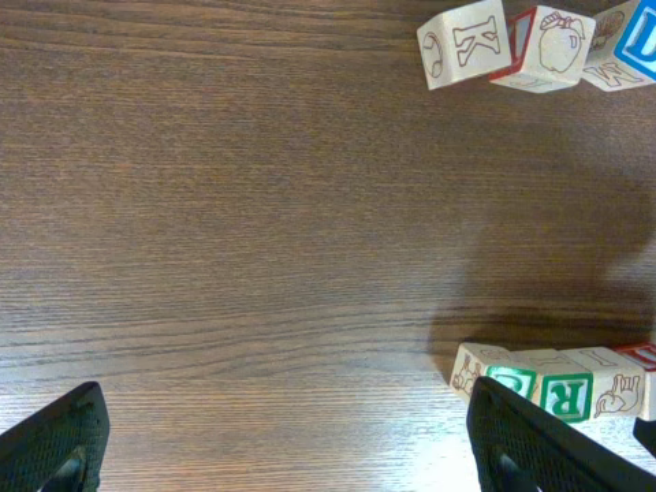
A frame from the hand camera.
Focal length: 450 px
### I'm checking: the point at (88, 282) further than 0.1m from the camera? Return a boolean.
True

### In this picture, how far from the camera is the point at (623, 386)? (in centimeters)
25.6cm.

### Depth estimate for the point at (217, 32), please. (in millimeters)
213mm.

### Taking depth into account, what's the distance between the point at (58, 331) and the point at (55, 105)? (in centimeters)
11.6cm.

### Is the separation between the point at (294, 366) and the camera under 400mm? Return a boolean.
True

